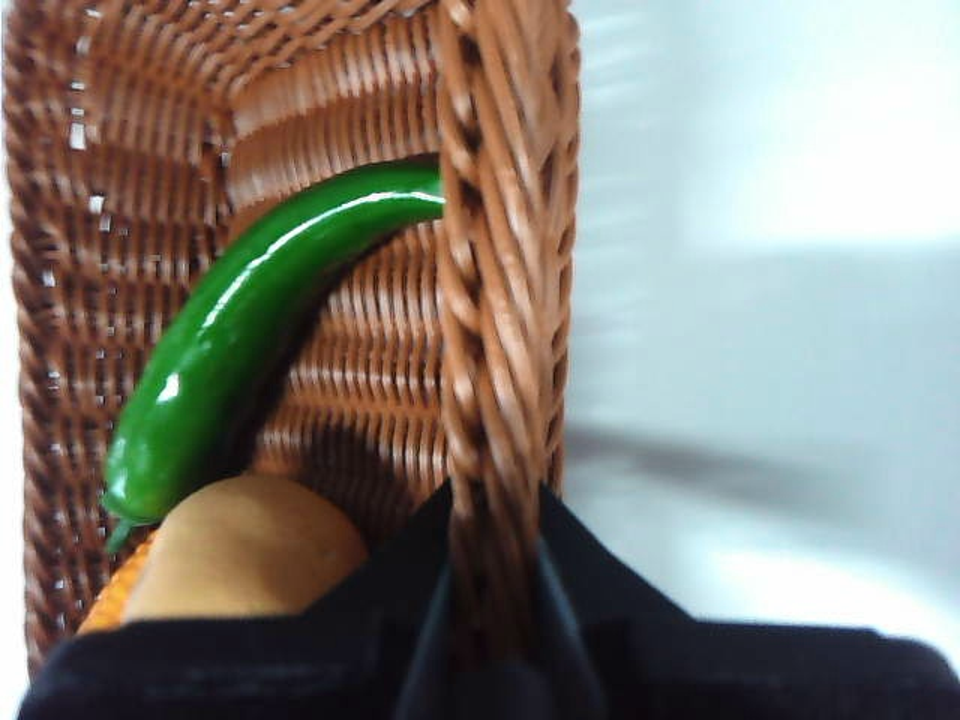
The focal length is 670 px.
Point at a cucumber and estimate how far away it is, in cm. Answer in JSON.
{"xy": [249, 354], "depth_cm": 17.9}
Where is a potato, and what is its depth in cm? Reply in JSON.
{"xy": [249, 548], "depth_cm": 14.0}
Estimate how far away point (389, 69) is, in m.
0.18
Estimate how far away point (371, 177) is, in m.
0.16
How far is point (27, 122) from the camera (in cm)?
19.4
